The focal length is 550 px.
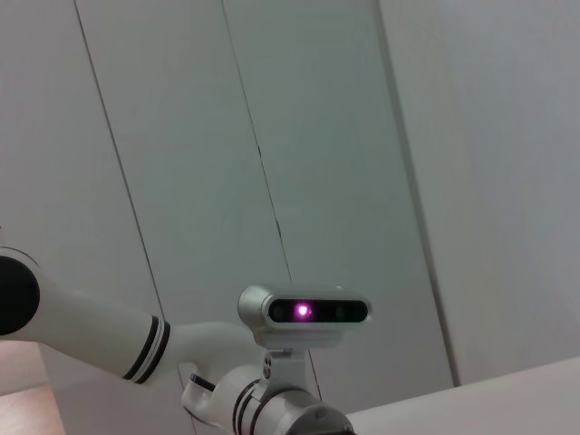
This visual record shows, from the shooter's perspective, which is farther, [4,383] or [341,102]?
[4,383]

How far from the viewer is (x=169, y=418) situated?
1514 mm

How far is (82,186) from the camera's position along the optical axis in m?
1.437

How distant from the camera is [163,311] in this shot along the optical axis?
1.482m

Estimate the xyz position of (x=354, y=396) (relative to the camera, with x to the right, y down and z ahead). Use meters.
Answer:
(0.158, 0.477, 1.489)

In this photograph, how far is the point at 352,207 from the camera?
1398mm

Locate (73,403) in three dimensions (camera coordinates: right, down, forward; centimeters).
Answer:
(-61.1, 50.6, 152.3)

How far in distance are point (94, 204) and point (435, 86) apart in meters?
0.918

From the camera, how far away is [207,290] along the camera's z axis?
4.808 ft

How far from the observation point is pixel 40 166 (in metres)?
1.433

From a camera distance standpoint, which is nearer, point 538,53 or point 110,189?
point 538,53

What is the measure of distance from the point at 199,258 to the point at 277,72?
52.2 cm

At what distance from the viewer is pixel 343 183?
1.390 metres

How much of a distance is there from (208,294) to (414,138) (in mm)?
675

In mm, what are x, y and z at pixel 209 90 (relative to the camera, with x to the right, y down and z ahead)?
(-216, -324, 1373)

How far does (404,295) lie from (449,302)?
0.157 m

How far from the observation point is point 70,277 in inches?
58.15

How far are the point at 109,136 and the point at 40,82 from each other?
0.214 m

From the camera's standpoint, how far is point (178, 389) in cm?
149.7

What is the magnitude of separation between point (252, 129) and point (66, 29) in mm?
517

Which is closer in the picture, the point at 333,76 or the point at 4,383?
the point at 333,76

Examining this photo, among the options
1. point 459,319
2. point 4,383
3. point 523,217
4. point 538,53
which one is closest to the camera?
point 538,53

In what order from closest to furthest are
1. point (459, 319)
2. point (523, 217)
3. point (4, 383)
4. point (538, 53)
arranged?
point (538, 53), point (523, 217), point (459, 319), point (4, 383)
